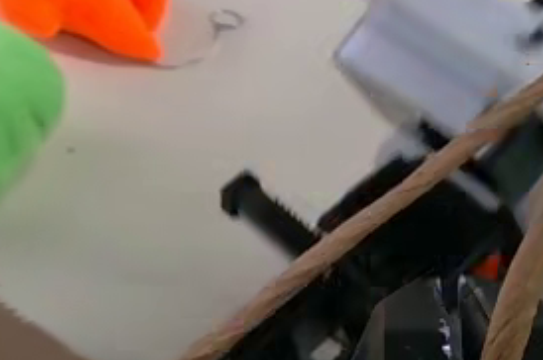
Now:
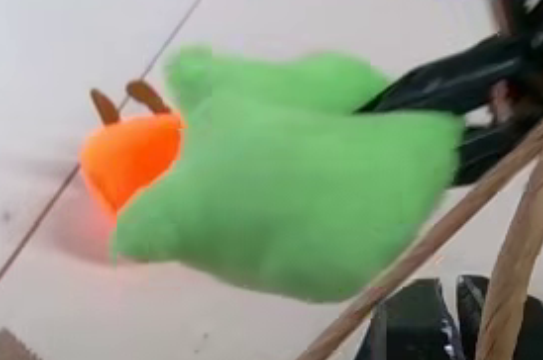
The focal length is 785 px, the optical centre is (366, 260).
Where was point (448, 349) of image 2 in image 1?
on the gripper
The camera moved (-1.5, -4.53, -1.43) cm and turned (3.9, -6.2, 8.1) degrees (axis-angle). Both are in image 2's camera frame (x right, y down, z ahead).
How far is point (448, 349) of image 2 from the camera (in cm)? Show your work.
In image 1: it moves with the camera, so can't triangulate
Estimated depth ≈ 7.2 cm
